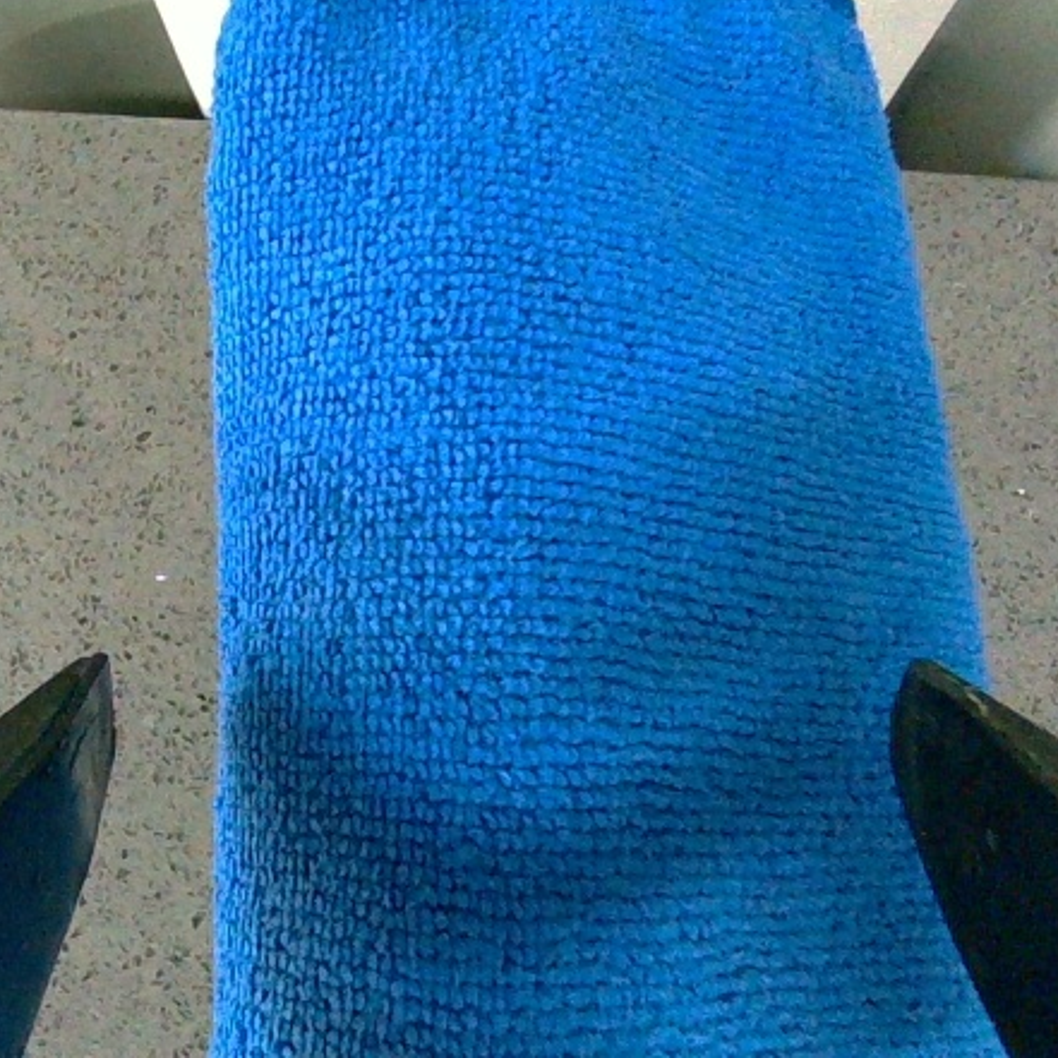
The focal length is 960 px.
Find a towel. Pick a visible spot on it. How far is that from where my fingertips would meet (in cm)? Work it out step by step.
Where the fingertips would meet: at (488, 698), depth ≈ 10.2 cm
Towel: at (593, 548), depth ≈ 10.1 cm
Forward = object depth - fingertip depth = 10.1 - 10.2 = -0.1 cm
Right of the fingertips ≈ 1.1 cm
Down from the fingertips ≈ -1.6 cm
Straight-line distance = sqrt(forward^2 + right^2 + down^2) = sqrt((-0.1)^2 + 1.1^2 + (-1.6)^2) = 1.9 cm
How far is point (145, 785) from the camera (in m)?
0.24
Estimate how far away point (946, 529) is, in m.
0.13
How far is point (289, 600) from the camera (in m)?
0.10
